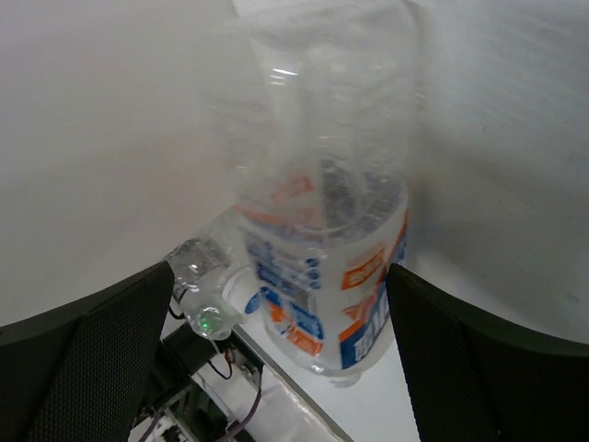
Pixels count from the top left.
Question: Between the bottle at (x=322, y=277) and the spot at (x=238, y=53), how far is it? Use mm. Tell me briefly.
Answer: As the crow flies, the spot at (x=238, y=53) to the bottle at (x=322, y=277) is 118 mm.

